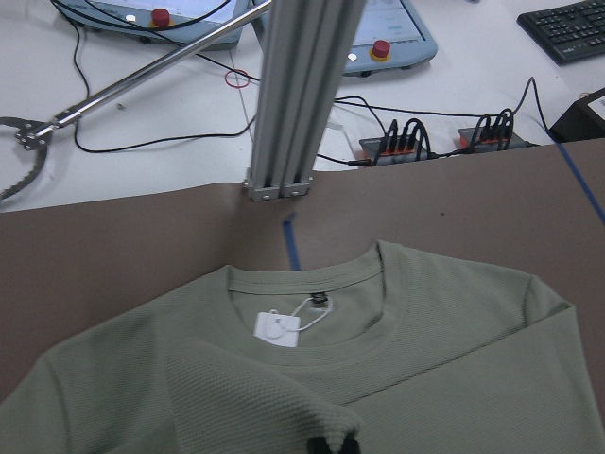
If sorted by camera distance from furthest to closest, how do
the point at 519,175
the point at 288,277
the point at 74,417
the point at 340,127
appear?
1. the point at 340,127
2. the point at 519,175
3. the point at 288,277
4. the point at 74,417

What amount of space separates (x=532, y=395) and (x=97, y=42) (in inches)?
30.91

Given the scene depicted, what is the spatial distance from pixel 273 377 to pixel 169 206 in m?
0.321

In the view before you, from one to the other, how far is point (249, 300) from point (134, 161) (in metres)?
0.308

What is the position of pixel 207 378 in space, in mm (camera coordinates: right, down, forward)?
(-41, 64, 190)

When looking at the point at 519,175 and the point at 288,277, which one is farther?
the point at 519,175

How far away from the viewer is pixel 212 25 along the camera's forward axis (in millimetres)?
727

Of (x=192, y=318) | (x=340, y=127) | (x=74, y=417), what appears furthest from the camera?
(x=340, y=127)

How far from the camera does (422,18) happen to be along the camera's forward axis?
32.39 inches

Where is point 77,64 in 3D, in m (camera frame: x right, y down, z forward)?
(-0.354, -0.258, 0.687)

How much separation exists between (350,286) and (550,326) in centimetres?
21.5

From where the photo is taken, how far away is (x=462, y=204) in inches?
20.76

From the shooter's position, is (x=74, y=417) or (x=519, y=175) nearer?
(x=74, y=417)

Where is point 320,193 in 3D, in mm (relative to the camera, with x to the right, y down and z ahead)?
(21, -41, 503)

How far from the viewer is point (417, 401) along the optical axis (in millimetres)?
402

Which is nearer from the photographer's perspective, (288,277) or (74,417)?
(74,417)

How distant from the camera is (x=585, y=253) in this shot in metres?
0.519

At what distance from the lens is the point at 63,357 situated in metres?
0.374

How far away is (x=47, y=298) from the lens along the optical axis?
0.400 meters

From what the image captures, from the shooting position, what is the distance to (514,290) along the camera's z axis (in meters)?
0.477

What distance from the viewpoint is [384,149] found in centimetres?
64.4

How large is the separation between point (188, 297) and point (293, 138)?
179 millimetres

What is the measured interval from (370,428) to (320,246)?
18.2 centimetres
